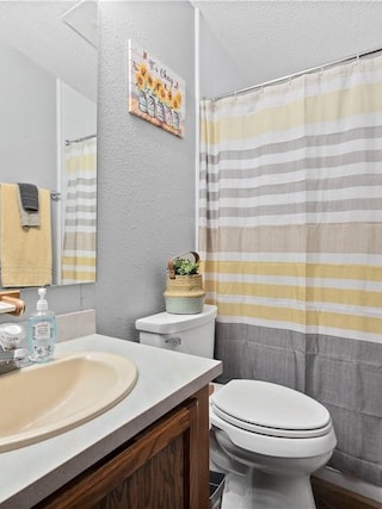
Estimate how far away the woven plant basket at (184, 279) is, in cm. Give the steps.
Endpoints: (189, 251), (188, 315)
Real size: about 26.5 cm
Size in the image = sqrt((189 - 188)^2 + (315 - 251)^2) = 64 px
Focal length: about 320 px
Distance from the camera = focal length * real size / size in the image = 320 * 26.5 / 64 = 132.5 cm
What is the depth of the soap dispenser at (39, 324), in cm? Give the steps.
Endpoints: (41, 287), (41, 362)
Real size: about 18.8 cm
Size in the image = 362 - 287 = 75 px
Distance from the camera = focal length * real size / size in the image = 320 * 18.8 / 75 = 80.2 cm
